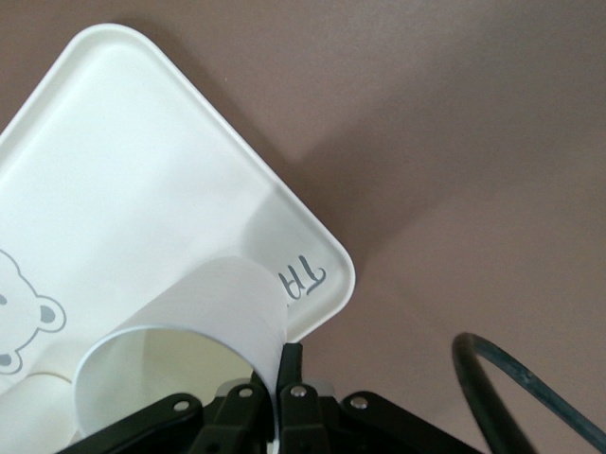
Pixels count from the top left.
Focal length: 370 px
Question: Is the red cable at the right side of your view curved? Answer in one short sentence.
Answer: The cable on the right is curved, but it is black, not red.

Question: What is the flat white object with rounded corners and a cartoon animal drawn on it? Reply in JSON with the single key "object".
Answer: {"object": "tray"}

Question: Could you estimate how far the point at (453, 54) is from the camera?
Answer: 20.1 cm.

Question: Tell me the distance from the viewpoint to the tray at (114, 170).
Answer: 22.9 cm.

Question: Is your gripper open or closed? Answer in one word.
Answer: Closed

